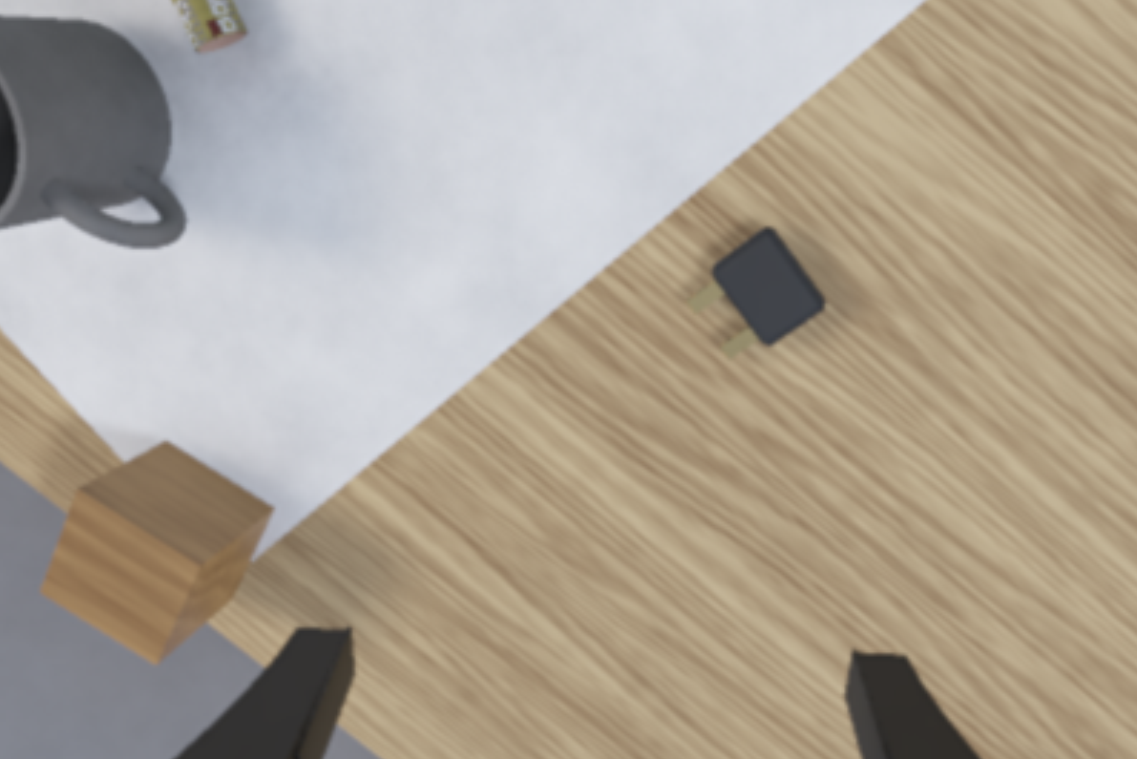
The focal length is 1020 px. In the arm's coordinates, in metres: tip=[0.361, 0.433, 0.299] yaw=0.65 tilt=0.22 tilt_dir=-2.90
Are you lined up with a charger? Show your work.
Charger: at (763, 290)
Where the gripper would land: (765, 272)
Gap right in the image ≈ 0.000 m
Gap up in the image ≈ -0.007 m
Image right, in the arm's axes = (cos(yaw), sin(yaw)) = (cos(0.65), sin(0.65)) = (0.796, 0.605)
Image up, in the arm's axes = (-sin(yaw), cos(yaw)) = (-0.605, 0.796)
Move = gap right × image right + gap up × image up = 0.000 × (0.796, 0.605) + (-0.007) × (-0.605, 0.796) = (0.004, -0.006) m
New position = tip + move = (0.361, 0.433) + (0.004, -0.006) = (0.365, 0.427) m
Distance to move = √(0.004² + (-0.006)²) = 0.007 m
Lined up (within 0.02 m)? 0.007 < 0.02, so yes
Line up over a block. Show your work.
Block: at (156, 548)
Where the gripper would land: (765, 272)
Gap right in the image ≈ -0.237 m
Gap up in the image ≈ -0.128 m
Image right, in the arm's axes = (cos(yaw), sin(yaw)) = (cos(0.65), sin(0.65)) = (0.796, 0.605)
Image up, in the arm's axes = (-sin(yaw), cos(yaw)) = (-0.605, 0.796)
Move = gap right × image right + gap up × image up = -0.237 × (0.796, 0.605) + (-0.128) × (-0.605, 0.796) = (-0.111, -0.245) m
New position = tip + move = (0.361, 0.433) + (-0.111, -0.245) = (0.250, 0.188) m
Distance to move = √((-0.111)² + (-0.245)²) = 0.269 m
Lined up before moving (within 0.02 m)? 0.269 ≥ 0.02, so no
